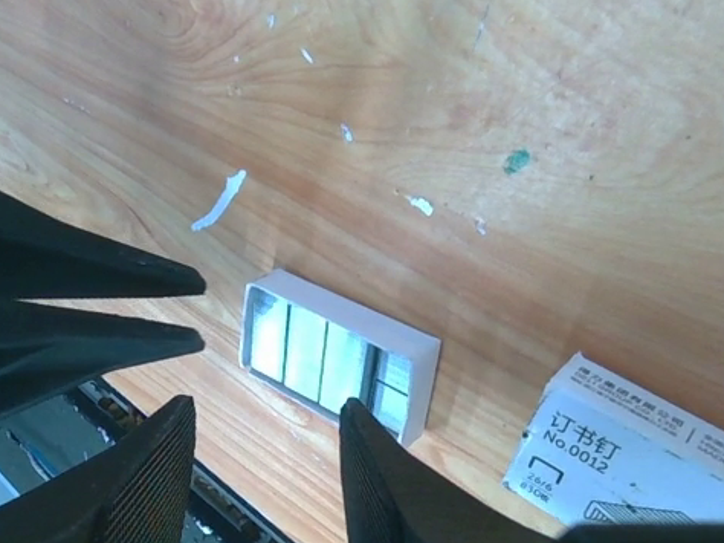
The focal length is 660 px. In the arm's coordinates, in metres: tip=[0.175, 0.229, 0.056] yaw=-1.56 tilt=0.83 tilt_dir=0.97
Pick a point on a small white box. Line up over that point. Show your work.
Small white box: at (336, 354)
Where the gripper would land: (347, 363)
Error right in the picture ≈ -0.003 m
Error up in the picture ≈ 0.002 m
Picture right, in the arm's axes = (cos(yaw), sin(yaw)) = (cos(-1.56), sin(-1.56)) = (0.011, -1.000)
Picture up, in the arm's axes = (-sin(yaw), cos(yaw)) = (1.000, 0.011)
Move = error right × picture right + error up × picture up = -0.003 × (0.011, -1.000) + 0.002 × (1.000, 0.011) = (0.002, 0.003) m
Goal = tip + move = (0.175, 0.229) + (0.002, 0.003) = (0.177, 0.232) m
Distance to move = √(0.002² + 0.003²) = 0.004 m
Already lined up (within 0.02 m)? 0.004 < 0.02, so yes
